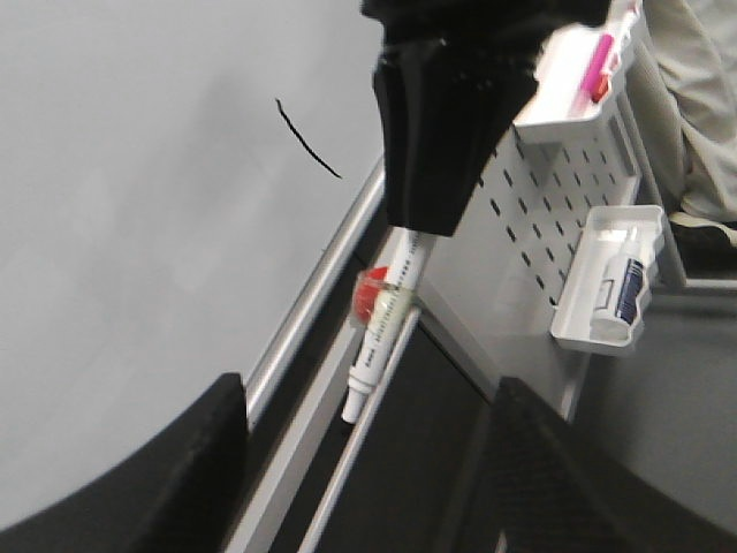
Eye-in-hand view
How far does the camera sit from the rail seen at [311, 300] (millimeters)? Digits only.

349

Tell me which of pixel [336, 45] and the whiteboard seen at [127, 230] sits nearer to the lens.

whiteboard seen at [127, 230]

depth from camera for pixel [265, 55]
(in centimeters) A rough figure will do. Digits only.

33

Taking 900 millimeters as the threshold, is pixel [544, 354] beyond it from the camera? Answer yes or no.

no

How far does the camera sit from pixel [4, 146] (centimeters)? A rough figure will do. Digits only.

23

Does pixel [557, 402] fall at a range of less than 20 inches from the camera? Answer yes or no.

no

